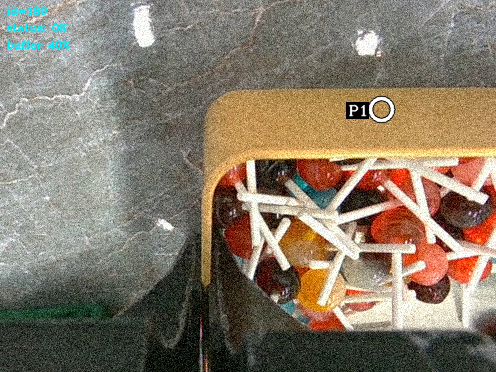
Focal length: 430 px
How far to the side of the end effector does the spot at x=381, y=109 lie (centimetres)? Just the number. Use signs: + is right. 4.7
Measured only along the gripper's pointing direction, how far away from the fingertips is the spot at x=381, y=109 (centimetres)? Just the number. 0.9
